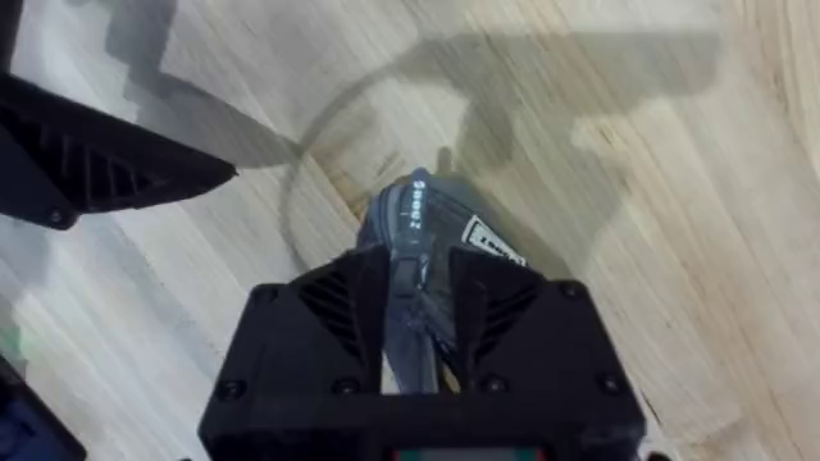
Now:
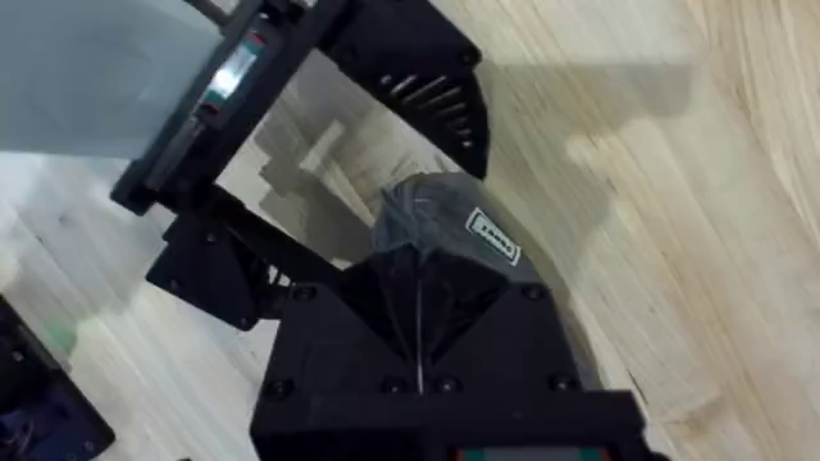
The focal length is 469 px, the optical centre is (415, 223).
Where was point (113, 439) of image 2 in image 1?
[84, 457]
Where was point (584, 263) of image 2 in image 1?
[594, 273]
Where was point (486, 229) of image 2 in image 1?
[485, 241]
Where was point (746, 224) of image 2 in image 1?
[778, 231]
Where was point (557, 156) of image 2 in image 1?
[565, 154]
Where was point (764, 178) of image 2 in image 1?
[801, 179]
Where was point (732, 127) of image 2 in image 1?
[767, 121]
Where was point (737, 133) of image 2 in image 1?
[772, 128]
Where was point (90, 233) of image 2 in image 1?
[47, 238]
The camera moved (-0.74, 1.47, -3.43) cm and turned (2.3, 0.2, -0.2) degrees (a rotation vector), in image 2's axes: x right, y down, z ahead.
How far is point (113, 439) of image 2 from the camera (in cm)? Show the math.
In image 1: (84, 457)
Lens distortion: small
With the camera's turn undone = (84, 457) rotated by (-2.3, -0.2, 0.2) degrees = (74, 480)
Parallax in y = 480 - 439 = 41 px
Pixels from centre = 480 - 223 = 257 px
Depth = (focal length × move down - pixels from centre × move ahead) / parallax = (469 × 1.47 - 257 × (-3.43)) / 41 = (689.43 - (-881.51)) / 41 = 1570.94 / 41 = 38.3 cm
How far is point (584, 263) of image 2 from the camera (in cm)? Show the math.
In image 1: (594, 273)
Lens distortion: small
With the camera's turn undone = (594, 273) rotated by (-2.3, -0.2, 0.2) degrees = (593, 293)
Parallax in y = 293 - 263 = 30 px
Pixels from centre = 293 - 223 = 70 px
Depth = (focal length × move down - pixels from centre × move ahead) / parallax = (469 × 1.47 - 70 × (-3.43)) / 30 = (689.43 - (-240.1)) / 30 = 929.53 / 30 = 31.0 cm
